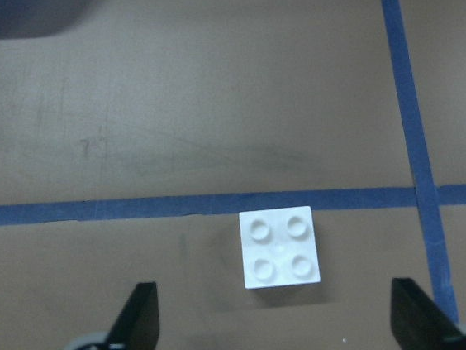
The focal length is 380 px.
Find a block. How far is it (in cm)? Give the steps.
Pixel: (279, 246)
Endpoints: (275, 209), (283, 285)
Size in pixels = sqrt((283 - 275)**2 + (285 - 209)**2) = 76 px
Real size ~ 3.2 cm
Distance from the camera = focal length * real size / size in pixels = 380 * 3.2 / 76 = 16.0 cm
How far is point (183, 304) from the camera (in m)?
0.177
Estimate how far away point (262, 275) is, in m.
0.161
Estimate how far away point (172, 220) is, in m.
0.188
